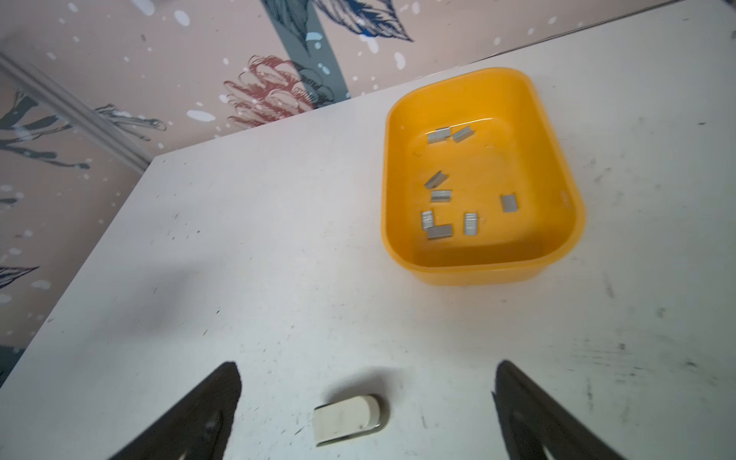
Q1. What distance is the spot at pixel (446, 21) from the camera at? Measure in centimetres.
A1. That's 42.4 cm.

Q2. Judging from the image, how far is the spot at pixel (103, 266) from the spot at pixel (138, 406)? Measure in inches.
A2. 13.3 in or so.

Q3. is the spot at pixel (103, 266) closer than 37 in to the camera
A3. yep

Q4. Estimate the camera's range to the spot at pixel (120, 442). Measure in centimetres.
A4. The spot at pixel (120, 442) sits about 31.0 cm away.

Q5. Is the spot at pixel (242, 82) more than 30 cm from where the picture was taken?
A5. yep

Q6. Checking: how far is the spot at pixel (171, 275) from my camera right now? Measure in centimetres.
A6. It's 43.3 cm away.

